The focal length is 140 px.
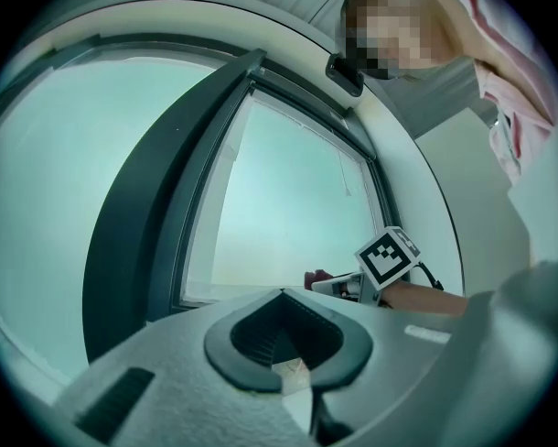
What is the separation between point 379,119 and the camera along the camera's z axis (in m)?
0.76

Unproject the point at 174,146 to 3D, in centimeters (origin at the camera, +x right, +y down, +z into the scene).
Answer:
(-17.0, -12.7, 17.6)

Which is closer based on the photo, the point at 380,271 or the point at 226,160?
the point at 380,271

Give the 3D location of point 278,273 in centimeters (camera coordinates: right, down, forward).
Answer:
(-0.1, 12.1, 32.5)

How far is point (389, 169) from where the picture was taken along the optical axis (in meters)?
0.69

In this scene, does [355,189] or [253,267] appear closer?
[253,267]

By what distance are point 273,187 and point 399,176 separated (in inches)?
30.42

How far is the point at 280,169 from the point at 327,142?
0.43 metres

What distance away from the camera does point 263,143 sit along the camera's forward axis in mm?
431

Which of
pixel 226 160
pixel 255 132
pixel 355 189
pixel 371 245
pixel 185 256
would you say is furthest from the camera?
pixel 355 189

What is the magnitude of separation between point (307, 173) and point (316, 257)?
30.1 centimetres

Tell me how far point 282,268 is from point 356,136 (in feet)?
3.70

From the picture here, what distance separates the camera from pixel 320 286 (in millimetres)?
234

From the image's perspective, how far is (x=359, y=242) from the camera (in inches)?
21.18

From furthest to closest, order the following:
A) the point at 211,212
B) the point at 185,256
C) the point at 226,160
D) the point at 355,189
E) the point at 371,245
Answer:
the point at 355,189 > the point at 226,160 > the point at 211,212 > the point at 185,256 > the point at 371,245

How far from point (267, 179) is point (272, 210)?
0.10 meters

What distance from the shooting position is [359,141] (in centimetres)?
65.8

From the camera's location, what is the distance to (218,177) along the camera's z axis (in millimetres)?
319

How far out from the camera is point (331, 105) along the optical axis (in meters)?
0.95

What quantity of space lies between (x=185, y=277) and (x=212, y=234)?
0.10 m

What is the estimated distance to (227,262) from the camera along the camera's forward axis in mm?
278

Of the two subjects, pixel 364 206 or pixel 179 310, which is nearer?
pixel 179 310

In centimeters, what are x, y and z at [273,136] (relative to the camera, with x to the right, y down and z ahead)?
(-2.1, -32.0, 46.3)
